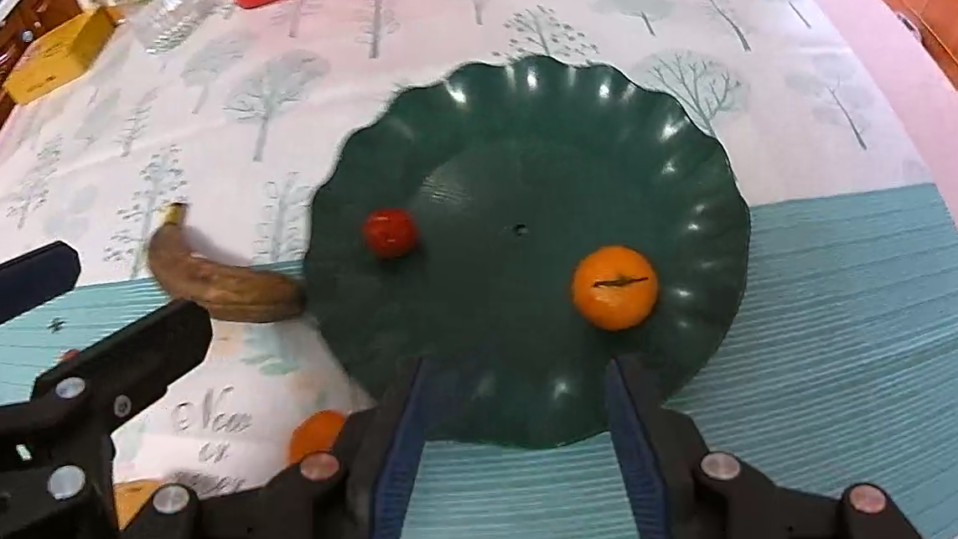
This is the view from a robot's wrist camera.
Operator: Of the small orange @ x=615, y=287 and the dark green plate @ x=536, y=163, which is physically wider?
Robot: the dark green plate
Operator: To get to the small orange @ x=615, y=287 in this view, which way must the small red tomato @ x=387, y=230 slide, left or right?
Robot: right
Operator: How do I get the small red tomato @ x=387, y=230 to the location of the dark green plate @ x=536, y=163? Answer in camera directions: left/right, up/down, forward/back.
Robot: right by 8.1 cm, up by 4.1 cm, forward by 3.7 cm
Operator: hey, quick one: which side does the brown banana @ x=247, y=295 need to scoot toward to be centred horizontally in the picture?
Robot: right
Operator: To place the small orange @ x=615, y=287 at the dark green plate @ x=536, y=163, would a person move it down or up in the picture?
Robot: up
